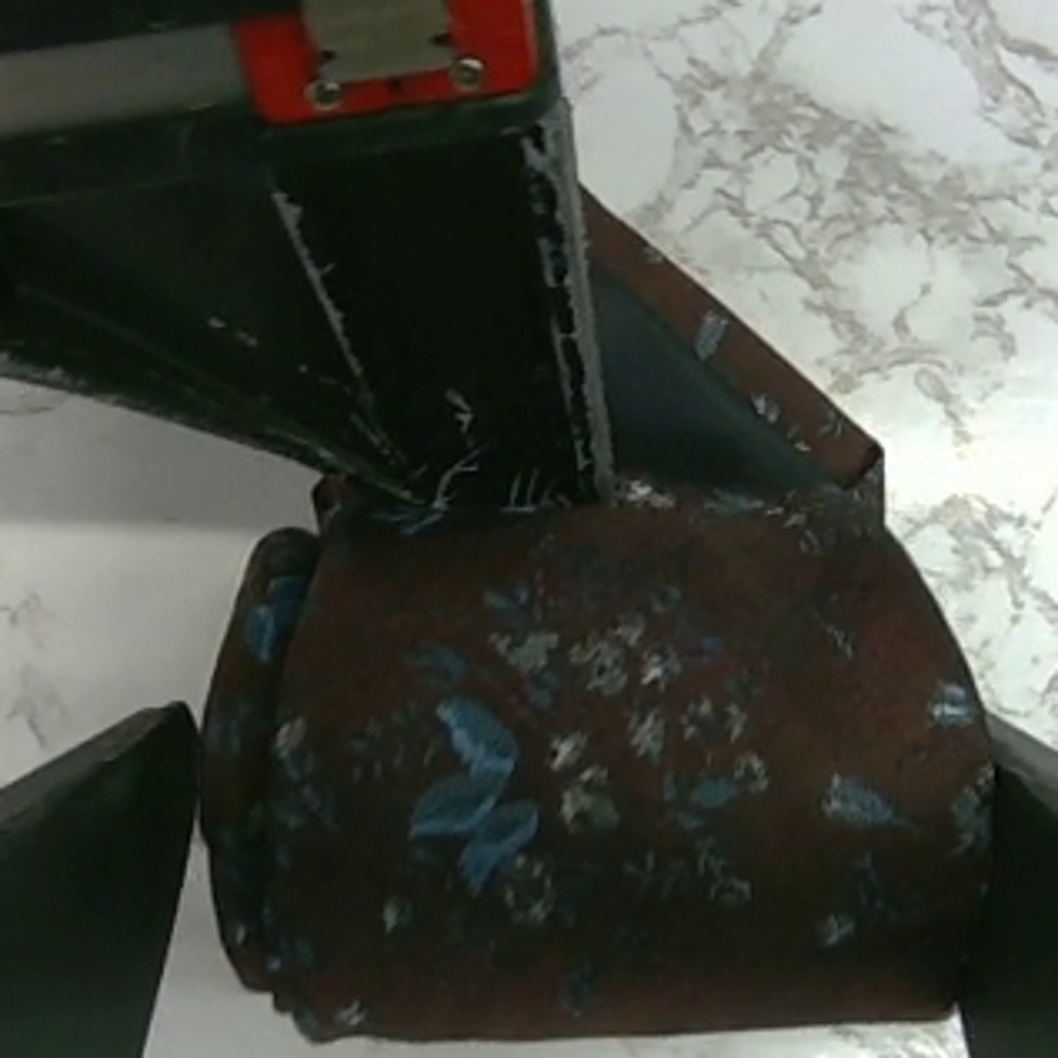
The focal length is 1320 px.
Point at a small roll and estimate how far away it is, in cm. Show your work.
Pixel: (632, 765)
Edge pixels: (203, 772), (988, 755)
Size in the image = √((988 − 203)² + (772 − 755)²) = 785 px
True size ≈ 7.5 cm
Depth = focal length × true size ÷ size in the image = 1320 × 7.5 ÷ 785 = 12.6 cm
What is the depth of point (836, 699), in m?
0.12
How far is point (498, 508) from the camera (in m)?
0.15
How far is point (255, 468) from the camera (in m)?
0.19
